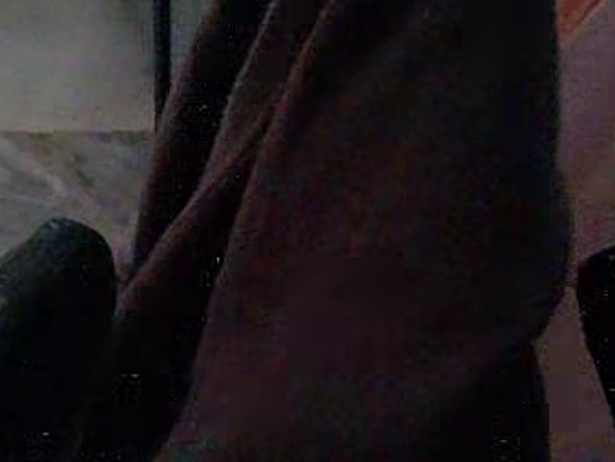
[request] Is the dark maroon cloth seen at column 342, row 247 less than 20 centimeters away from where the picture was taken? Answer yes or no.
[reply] Yes
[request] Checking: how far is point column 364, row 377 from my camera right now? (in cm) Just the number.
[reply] 8.9
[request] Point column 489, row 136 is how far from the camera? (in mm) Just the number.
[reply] 87
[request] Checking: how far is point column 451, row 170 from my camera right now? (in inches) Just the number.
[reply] 3.4
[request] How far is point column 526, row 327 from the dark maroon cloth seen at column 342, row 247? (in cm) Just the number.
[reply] 2.4
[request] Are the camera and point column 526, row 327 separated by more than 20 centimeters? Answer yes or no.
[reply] No
